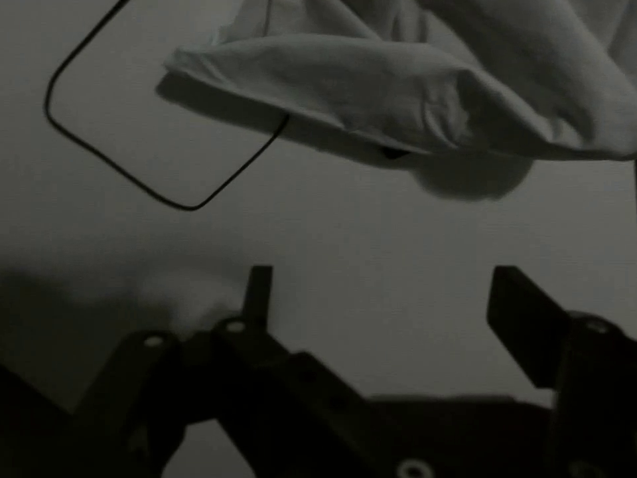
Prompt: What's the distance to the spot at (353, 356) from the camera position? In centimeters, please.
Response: approx. 69.5 cm

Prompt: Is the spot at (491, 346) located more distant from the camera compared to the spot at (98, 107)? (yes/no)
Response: yes

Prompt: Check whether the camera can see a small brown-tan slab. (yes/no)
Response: no

